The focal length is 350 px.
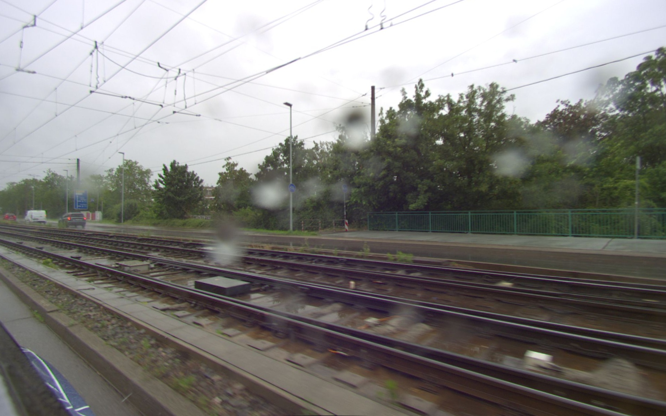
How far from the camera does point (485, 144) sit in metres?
18.6

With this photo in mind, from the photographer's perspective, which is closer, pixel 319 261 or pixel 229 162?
pixel 319 261

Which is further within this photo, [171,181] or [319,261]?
[171,181]

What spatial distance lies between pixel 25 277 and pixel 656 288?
1189 cm

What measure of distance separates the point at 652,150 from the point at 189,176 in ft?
135

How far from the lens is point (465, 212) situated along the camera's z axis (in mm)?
23718

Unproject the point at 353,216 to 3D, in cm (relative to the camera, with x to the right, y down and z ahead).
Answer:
(204, 77, 2738)

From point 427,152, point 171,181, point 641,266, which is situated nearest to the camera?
point 641,266

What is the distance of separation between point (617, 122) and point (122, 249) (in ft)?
110

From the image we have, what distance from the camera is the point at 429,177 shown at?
73.6 feet

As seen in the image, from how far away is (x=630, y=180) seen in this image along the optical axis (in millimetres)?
23233

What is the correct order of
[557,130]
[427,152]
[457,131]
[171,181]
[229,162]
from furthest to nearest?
[229,162] > [171,181] > [557,130] > [427,152] > [457,131]

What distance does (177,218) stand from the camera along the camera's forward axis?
115ft

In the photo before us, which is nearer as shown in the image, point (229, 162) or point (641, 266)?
point (641, 266)

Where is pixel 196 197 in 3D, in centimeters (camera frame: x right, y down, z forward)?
(-1303, -87, 3438)

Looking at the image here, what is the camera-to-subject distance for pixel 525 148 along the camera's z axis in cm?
2021

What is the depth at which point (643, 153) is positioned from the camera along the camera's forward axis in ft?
92.1

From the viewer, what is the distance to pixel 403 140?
22022mm

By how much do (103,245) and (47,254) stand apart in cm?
410

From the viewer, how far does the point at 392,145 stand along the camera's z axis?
71.8 feet

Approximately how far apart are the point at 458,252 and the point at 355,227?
14.5 metres

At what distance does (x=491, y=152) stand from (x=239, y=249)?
1704cm

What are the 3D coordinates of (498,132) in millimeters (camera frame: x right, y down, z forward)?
(9915, -4180, 20105)
